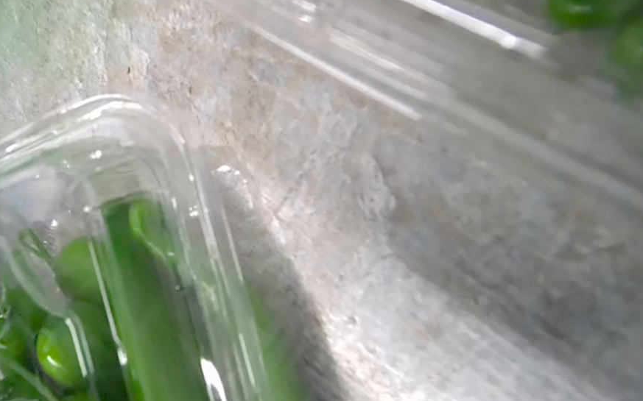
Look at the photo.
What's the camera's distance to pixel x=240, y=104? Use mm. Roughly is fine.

145

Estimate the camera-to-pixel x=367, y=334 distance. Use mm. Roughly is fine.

145

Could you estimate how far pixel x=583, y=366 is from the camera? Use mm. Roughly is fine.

131

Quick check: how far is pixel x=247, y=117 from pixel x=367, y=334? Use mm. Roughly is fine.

65

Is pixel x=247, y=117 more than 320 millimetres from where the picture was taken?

No.

